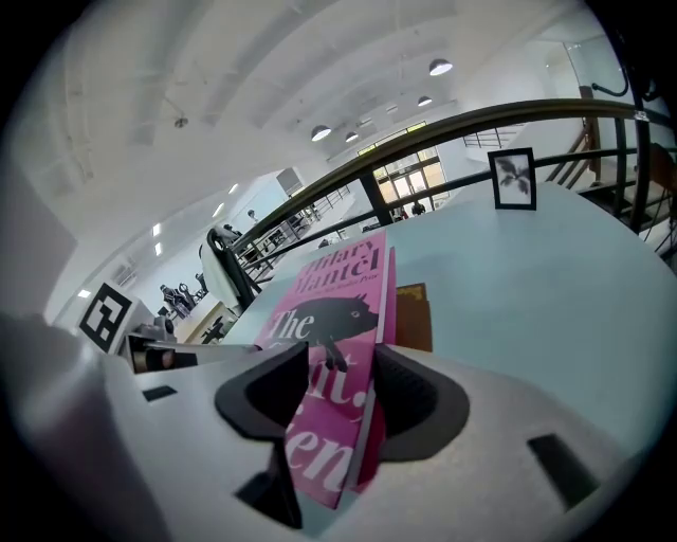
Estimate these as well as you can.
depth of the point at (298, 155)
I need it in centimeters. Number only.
476.7
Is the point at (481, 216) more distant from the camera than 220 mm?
Yes.
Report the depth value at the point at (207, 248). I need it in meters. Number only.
0.780
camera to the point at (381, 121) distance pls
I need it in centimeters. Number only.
440.2
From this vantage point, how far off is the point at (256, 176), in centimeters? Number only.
351.0
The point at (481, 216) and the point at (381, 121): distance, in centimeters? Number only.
651.3
